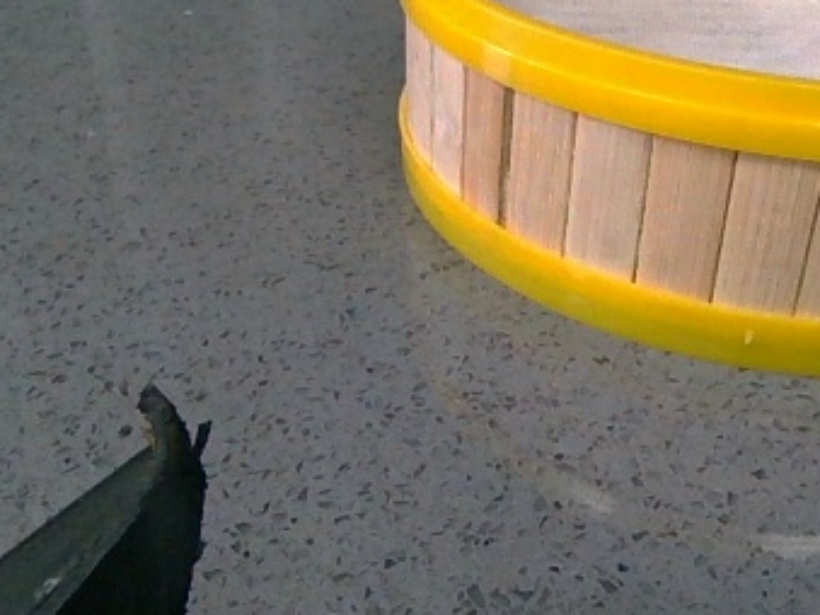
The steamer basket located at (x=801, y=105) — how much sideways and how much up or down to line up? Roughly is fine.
Translate 48 mm to the right and 3 mm up.

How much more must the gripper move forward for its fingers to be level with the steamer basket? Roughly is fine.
Approx. 99 mm.

